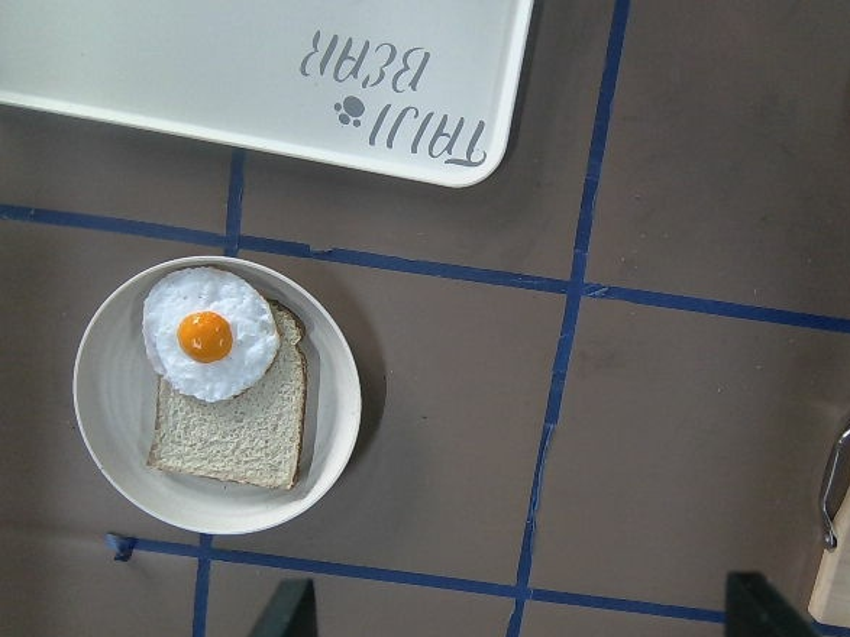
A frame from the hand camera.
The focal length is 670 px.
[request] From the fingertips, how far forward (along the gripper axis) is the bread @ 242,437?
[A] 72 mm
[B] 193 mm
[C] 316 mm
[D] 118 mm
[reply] [C] 316 mm
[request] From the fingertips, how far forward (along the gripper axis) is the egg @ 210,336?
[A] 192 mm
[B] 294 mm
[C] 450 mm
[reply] [B] 294 mm
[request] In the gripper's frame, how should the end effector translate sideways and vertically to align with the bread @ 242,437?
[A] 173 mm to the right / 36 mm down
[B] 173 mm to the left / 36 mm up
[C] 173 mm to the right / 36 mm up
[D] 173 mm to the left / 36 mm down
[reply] [D] 173 mm to the left / 36 mm down
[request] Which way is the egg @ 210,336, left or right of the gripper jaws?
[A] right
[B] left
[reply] [B] left
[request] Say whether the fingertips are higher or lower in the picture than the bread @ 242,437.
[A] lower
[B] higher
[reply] [A] lower
